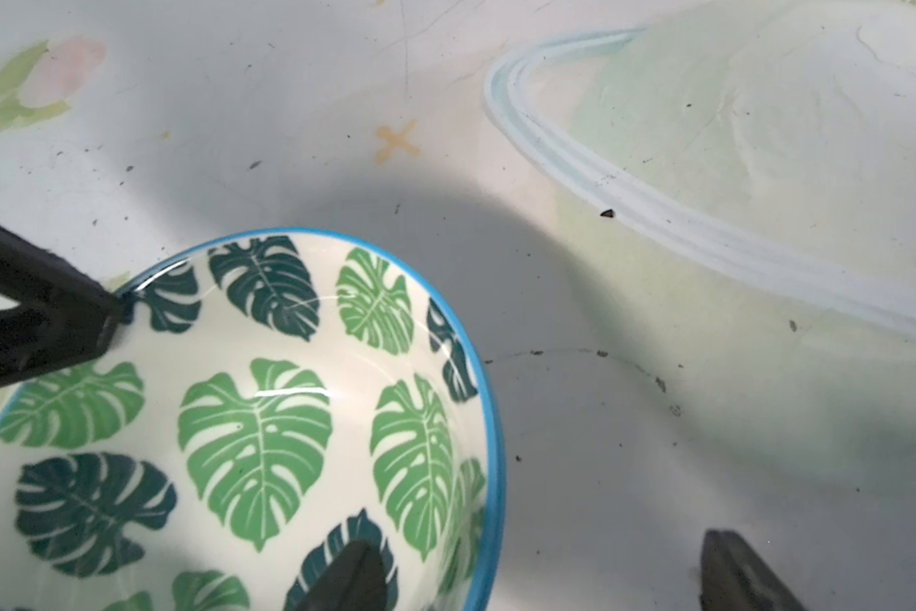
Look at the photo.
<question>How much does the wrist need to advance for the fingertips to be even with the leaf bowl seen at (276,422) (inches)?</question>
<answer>2.2 in</answer>
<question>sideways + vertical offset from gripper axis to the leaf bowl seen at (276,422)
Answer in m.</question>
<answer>left: 0.073 m, then down: 0.025 m</answer>
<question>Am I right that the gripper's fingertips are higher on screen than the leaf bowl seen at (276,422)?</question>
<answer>no</answer>
